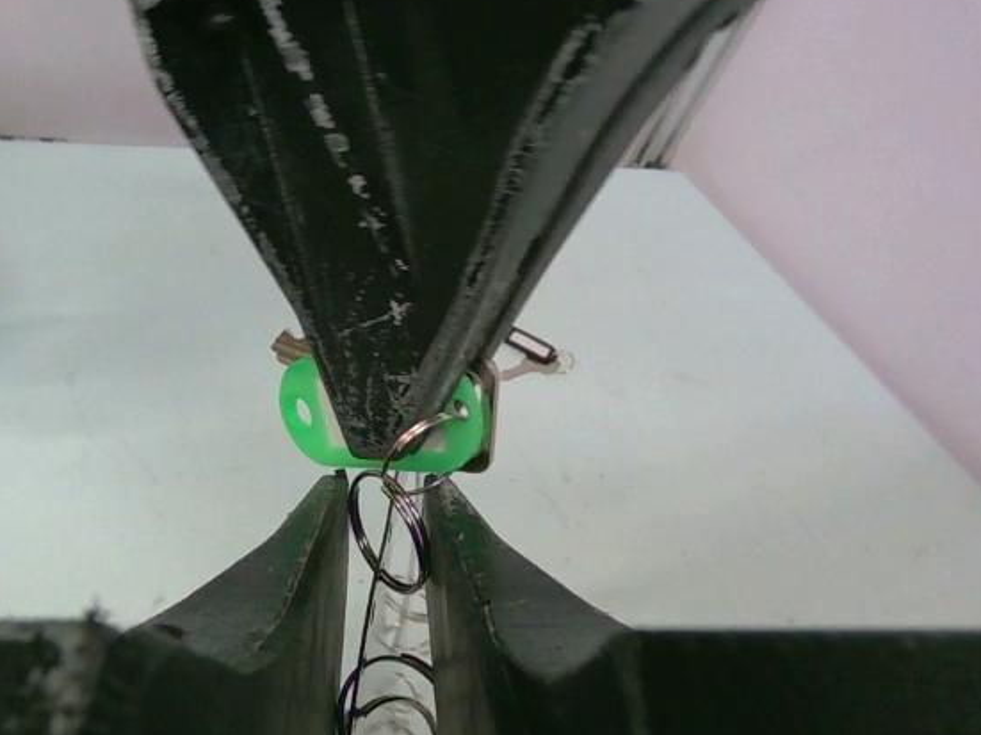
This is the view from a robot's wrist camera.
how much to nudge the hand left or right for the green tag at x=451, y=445 Right by 0.4in
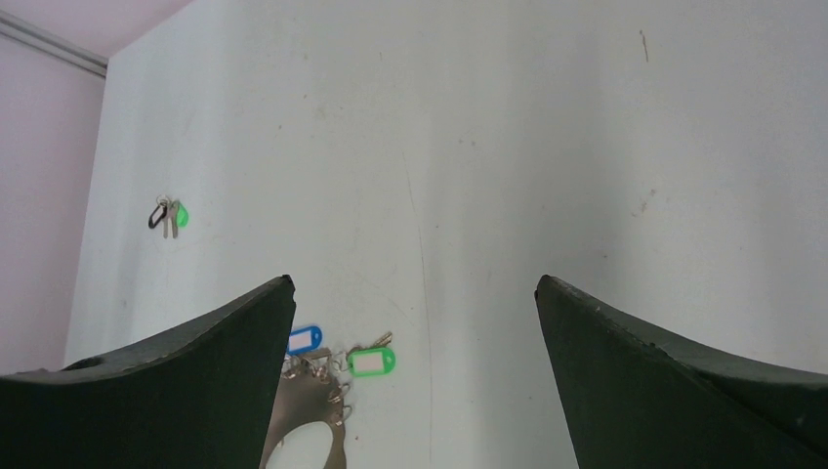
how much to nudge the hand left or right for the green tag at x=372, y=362 Left by 1.5in
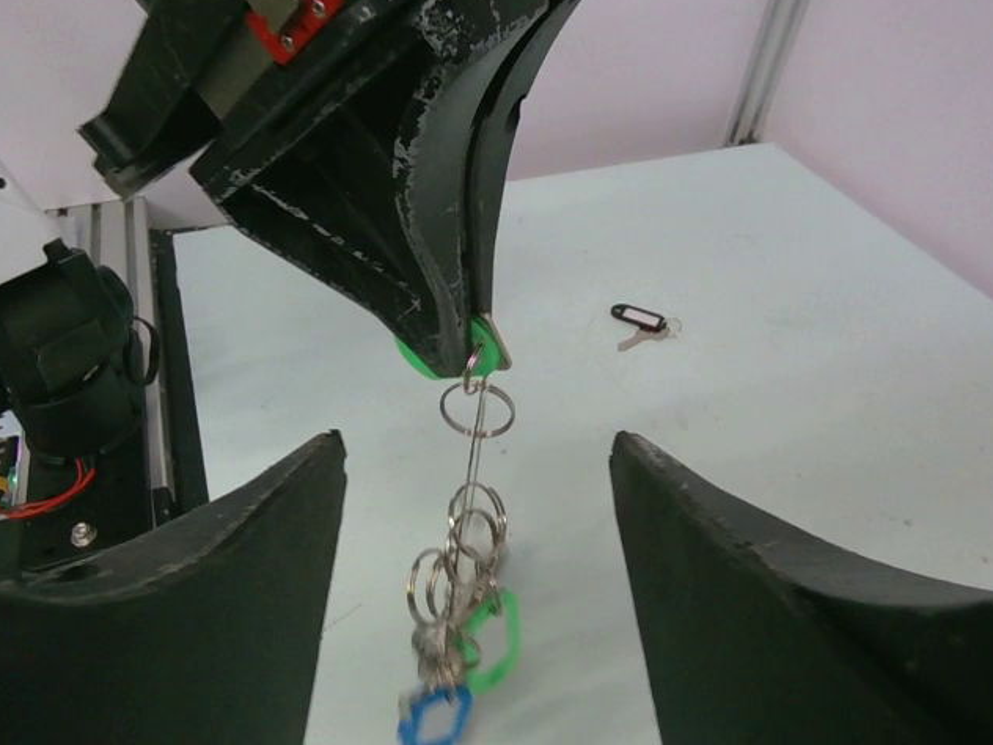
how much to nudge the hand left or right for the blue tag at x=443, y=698 Left by 0.7in
